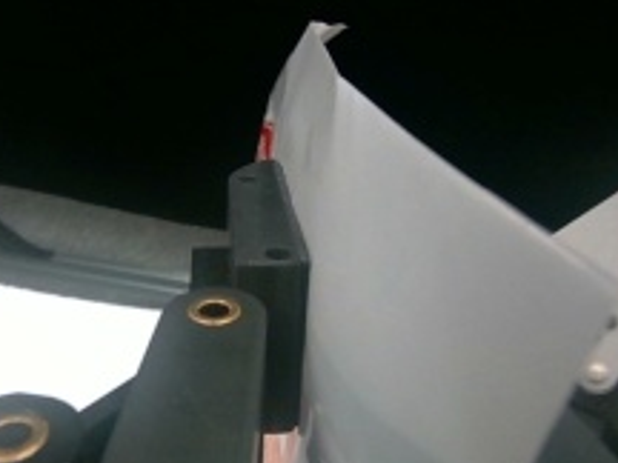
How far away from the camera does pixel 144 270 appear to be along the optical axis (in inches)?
52.16

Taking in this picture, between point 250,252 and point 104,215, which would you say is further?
point 104,215

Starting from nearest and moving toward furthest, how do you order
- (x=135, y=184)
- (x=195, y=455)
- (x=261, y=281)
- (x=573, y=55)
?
(x=195, y=455) → (x=261, y=281) → (x=573, y=55) → (x=135, y=184)

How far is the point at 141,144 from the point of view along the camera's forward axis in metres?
1.270

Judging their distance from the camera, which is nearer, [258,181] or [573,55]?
[258,181]

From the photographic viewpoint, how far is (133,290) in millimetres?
1285

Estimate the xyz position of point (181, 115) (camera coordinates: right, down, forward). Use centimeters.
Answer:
(-25.4, -22.9, 121.0)

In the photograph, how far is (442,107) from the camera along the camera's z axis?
107.3 centimetres

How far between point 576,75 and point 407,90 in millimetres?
254

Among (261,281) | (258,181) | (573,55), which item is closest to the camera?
(261,281)

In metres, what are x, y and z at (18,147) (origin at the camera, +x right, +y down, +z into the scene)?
(-0.656, -0.191, 1.339)

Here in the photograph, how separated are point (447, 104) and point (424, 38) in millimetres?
121

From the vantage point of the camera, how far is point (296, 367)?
90mm

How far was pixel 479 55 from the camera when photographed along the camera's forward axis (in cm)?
100.9

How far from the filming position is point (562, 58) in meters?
0.986

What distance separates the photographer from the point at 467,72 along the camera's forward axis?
40.51 inches

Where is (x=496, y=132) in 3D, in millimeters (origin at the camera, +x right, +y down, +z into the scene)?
(310, -166, 1081)

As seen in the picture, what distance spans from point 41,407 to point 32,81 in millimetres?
1327

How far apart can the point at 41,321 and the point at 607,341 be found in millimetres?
340

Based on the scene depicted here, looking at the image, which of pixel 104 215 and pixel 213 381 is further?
pixel 104 215

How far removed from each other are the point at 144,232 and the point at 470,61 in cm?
80.5

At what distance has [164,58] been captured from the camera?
44.99 inches

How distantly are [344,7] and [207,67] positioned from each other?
0.281 m
